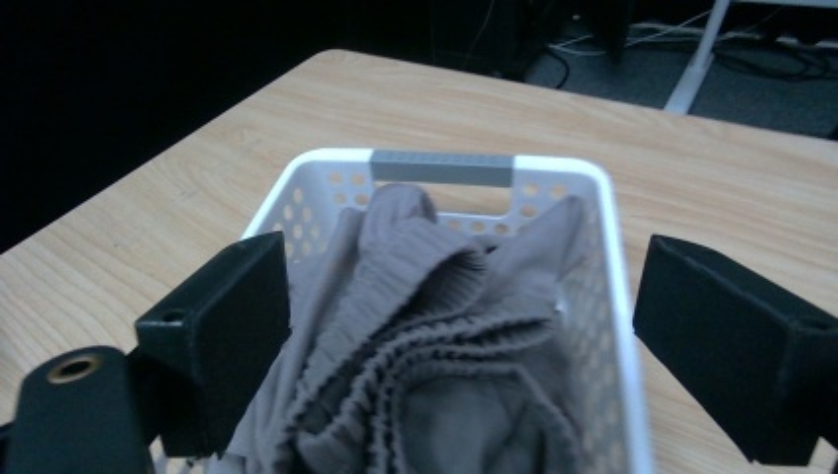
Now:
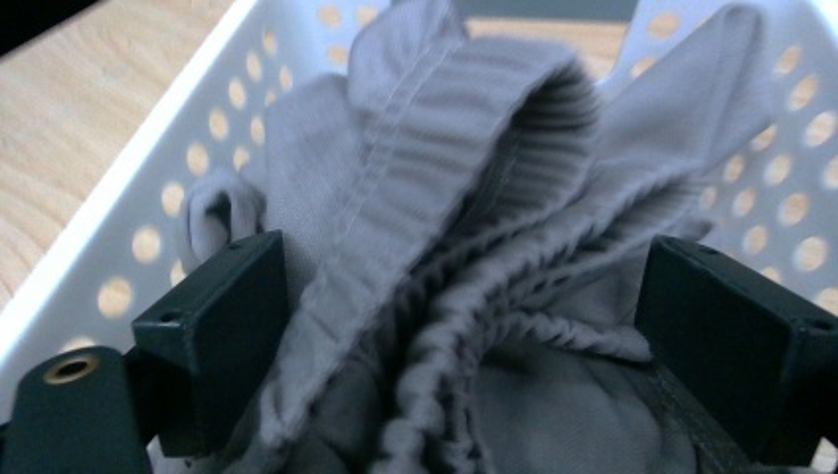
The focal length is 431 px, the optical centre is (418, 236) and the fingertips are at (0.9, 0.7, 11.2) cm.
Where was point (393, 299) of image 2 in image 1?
[361, 348]
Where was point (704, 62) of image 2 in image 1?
[559, 223]
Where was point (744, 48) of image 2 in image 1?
[576, 217]
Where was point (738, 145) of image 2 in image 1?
[573, 262]
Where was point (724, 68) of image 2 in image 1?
[568, 226]
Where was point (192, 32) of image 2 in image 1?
[244, 163]
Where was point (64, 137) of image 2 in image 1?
[155, 241]
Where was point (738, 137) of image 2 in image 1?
[572, 261]
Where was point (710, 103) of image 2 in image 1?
[560, 246]
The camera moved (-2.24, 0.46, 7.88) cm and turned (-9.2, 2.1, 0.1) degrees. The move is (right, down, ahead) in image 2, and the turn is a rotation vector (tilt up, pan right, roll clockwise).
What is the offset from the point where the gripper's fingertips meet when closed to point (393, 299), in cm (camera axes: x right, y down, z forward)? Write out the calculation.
Same point in image 1: (361, 348)
Lens distortion: small
Corrected for the turn = (361, 348) rotated by (9.2, -2.1, -0.1) degrees = (347, 277)
Disparity in x = 347 - 393 = -46 px
Pixels from centre = 347 - 418 = -71 px
Depth = (focal length * move right - pixels from centre * move ahead) / disparity = (431 * (-2.24) - (-71) * 7.88) / (-46) = (-965.44 - (-559.48)) / (-46) = -405.96 / (-46) = 8.8 cm
Right of the camera = (x - centre x) * depth / focal length = (393 - 418) * 8.8 / 431 = -0.5 cm
Down from the camera = (y - centre y) * depth / focal length = (299 - 236) * 8.8 / 431 = 1.3 cm
Offset = (right, down, depth) - fingertips = (-0.5, 1.3, 8.8) - (0.9, 0.7, 11.2) = (-1.4, 0.6, -2.4) cm
Between the fingers? yes
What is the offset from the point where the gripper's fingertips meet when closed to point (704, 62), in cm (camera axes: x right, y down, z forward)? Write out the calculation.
Same point in image 1: (559, 223)
Lens distortion: small
Corrected for the turn = (559, 223) rotated by (9.2, -2.1, -0.1) degrees = (544, 153)
Disparity in x = 544 - 704 = -160 px
Pixels from centre = 544 - 418 = 126 px
Depth = (focal length * move right - pixels from centre * move ahead) / disparity = (431 * (-2.24) - 126 * 7.88) / (-160) = (-965.44 - 992.88) / (-160) = -1958.32 / (-160) = 12.2 cm
Right of the camera = (x - centre x) * depth / focal length = (704 - 418) * 12.2 / 431 = 8.1 cm
Down from the camera = (y - centre y) * depth / focal length = (62 - 236) * 12.2 / 431 = -4.9 cm
Offset = (right, down, depth) - fingertips = (8.1, -4.9, 12.2) - (0.9, 0.7, 11.2) = (7.2, -5.6, 1.0) cm
Between the fingers? no
